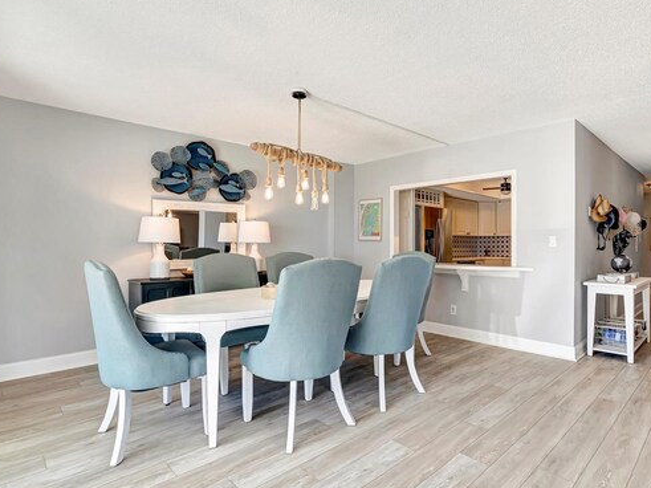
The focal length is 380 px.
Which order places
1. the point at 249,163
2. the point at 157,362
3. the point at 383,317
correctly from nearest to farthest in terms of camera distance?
1. the point at 157,362
2. the point at 383,317
3. the point at 249,163

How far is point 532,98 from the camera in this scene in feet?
9.63

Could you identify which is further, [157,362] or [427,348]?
[427,348]

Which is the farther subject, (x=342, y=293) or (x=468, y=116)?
(x=468, y=116)

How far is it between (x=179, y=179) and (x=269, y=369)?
8.92 feet

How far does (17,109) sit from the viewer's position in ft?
11.3

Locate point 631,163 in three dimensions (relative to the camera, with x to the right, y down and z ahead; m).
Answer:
(4.40, -1.15, 5.06)

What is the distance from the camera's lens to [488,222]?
7.48 m

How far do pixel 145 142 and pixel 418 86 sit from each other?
9.05ft

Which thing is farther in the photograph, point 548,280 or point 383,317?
point 548,280

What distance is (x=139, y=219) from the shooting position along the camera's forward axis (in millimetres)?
3987

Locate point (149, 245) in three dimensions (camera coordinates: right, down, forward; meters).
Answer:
(-1.75, 0.02, 4.05)

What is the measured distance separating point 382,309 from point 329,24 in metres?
1.73

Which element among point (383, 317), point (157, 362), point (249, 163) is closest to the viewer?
point (157, 362)

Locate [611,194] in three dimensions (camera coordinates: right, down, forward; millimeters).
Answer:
(3544, -615, 4383)

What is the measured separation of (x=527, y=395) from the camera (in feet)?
8.72

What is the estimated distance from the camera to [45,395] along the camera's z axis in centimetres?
300

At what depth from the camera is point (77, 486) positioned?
188cm

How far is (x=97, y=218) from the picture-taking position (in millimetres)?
3780

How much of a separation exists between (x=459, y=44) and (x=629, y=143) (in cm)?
333

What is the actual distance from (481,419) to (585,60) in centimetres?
237

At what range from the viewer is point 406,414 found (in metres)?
2.46

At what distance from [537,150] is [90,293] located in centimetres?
385
